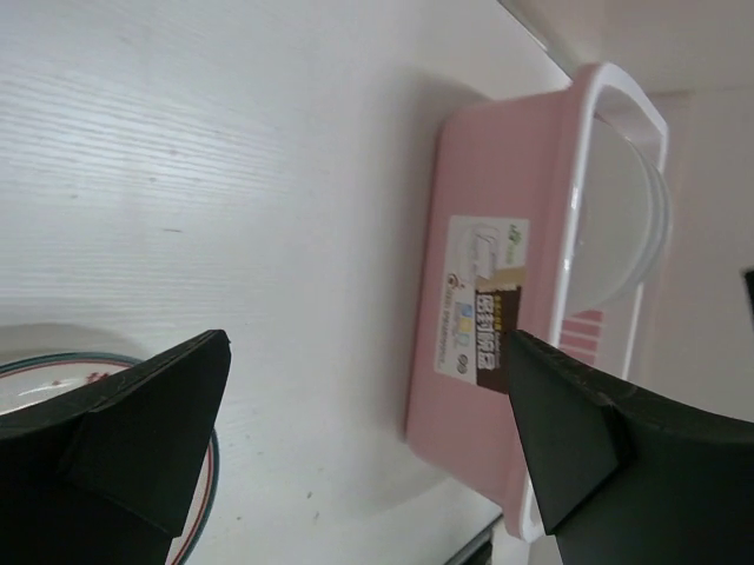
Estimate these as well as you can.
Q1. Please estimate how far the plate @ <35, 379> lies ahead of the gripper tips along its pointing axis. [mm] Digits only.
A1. 22

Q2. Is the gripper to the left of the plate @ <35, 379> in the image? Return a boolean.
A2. false

